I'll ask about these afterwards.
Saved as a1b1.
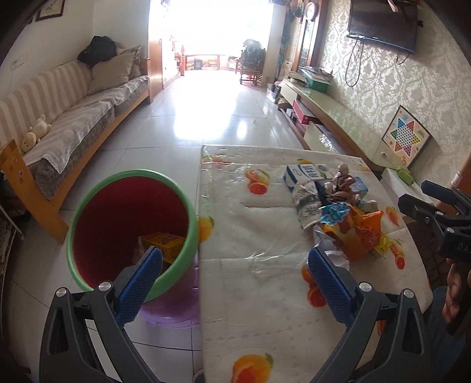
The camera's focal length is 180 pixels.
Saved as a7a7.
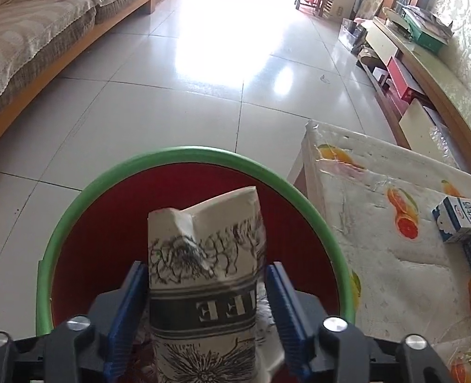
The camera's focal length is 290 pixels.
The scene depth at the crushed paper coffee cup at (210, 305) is 8.8 cm.
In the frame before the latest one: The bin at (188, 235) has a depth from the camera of 23.7 cm.
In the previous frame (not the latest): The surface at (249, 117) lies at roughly 165.2 cm from the camera.
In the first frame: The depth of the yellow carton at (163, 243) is 34.2 cm.
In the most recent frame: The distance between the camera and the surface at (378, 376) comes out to 6.2 cm.
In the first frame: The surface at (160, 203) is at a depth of 34.7 cm.
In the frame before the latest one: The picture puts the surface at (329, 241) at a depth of 23.7 cm.
